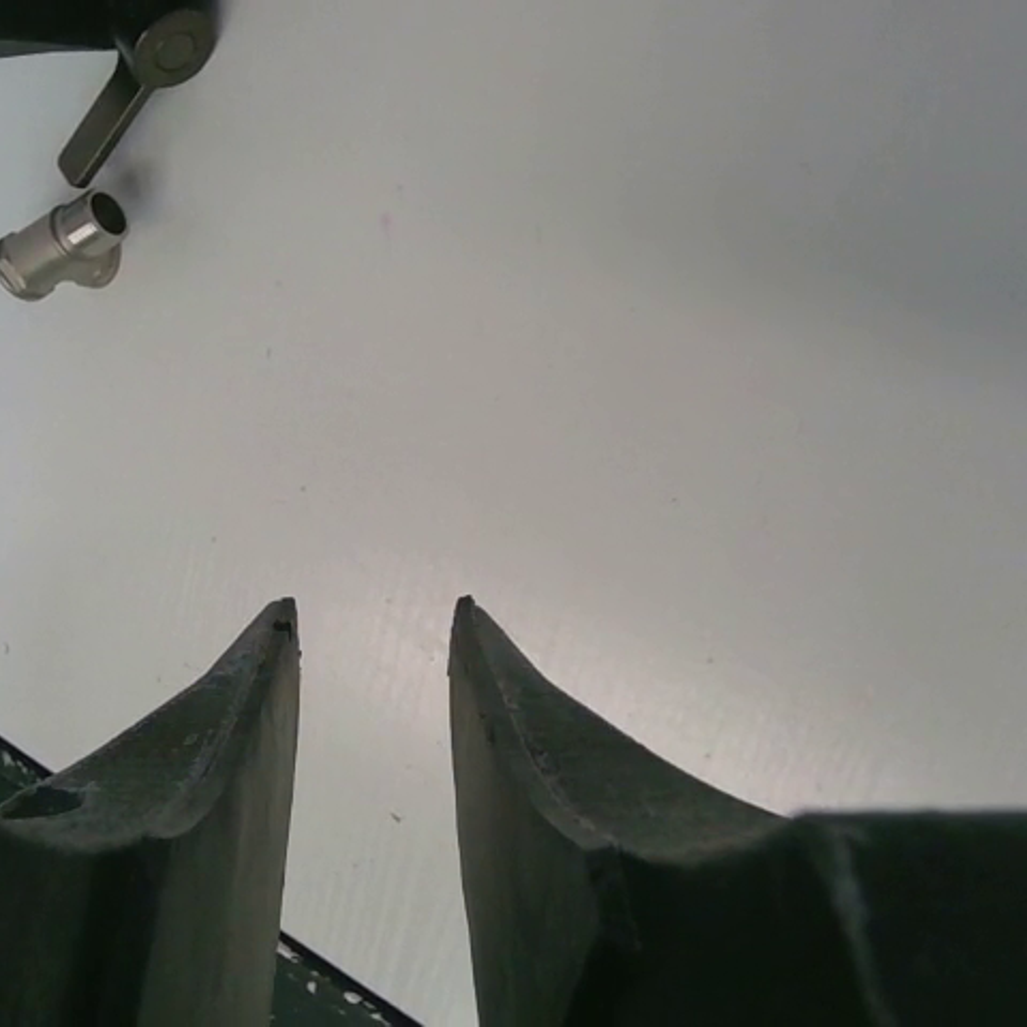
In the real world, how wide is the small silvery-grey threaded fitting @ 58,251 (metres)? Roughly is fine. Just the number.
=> 0.03
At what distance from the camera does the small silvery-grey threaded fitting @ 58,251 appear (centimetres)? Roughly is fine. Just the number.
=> 33
